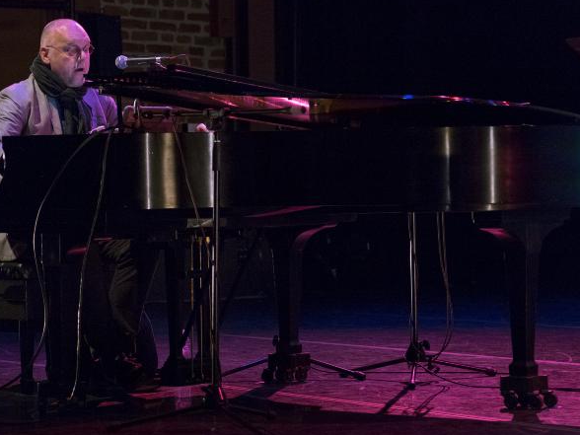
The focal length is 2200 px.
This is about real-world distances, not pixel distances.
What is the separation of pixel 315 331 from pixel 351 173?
522 cm

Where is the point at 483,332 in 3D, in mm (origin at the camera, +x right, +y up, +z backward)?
(1018, -606, -11556)

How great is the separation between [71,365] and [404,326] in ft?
17.2

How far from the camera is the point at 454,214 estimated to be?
51.9 ft

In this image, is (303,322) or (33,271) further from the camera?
(303,322)

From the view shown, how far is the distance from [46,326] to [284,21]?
29.7 feet

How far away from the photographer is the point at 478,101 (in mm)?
6803

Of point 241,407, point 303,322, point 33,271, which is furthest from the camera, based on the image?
point 303,322

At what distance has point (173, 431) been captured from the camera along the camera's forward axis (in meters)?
6.64

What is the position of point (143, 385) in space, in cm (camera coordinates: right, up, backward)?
(-56, -64, -839)

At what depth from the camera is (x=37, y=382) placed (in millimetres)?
7597

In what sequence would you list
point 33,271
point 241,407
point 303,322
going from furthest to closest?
point 303,322
point 33,271
point 241,407

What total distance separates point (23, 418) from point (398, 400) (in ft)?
4.38

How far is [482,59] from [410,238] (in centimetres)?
719

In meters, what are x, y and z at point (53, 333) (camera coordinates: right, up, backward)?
(-0.77, -0.38, -7.14)

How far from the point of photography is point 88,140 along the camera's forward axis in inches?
261

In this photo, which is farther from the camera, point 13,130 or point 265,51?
point 265,51

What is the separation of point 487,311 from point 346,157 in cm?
677

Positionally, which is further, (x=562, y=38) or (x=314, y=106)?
(x=562, y=38)

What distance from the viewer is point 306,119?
25.2 feet

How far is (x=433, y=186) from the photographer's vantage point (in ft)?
22.4

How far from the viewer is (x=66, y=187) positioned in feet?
22.1

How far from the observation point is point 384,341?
36.2 ft
